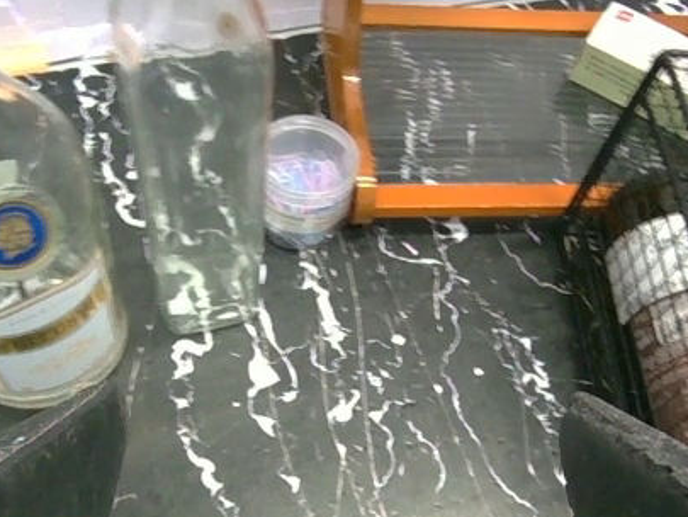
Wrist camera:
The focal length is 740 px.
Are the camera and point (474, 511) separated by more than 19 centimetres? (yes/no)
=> Yes.
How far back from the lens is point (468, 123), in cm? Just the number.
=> 52.1
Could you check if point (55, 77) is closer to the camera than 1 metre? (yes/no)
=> Yes.
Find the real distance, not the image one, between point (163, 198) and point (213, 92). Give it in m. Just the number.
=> 0.063
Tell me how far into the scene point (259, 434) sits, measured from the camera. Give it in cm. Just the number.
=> 37.7
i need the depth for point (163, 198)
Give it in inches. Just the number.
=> 12.3
